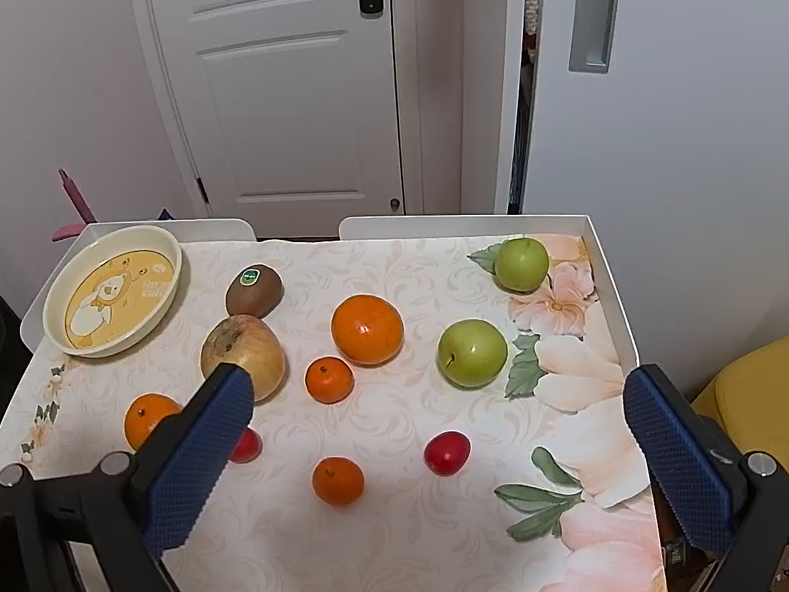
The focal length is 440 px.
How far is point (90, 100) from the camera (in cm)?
84.6
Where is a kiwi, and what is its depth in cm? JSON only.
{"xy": [255, 293], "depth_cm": 38.1}
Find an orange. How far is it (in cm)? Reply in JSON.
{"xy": [365, 323], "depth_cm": 33.9}
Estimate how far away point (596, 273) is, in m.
0.412
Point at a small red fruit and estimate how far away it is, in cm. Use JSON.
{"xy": [444, 455], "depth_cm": 27.5}
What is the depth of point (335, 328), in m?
0.344
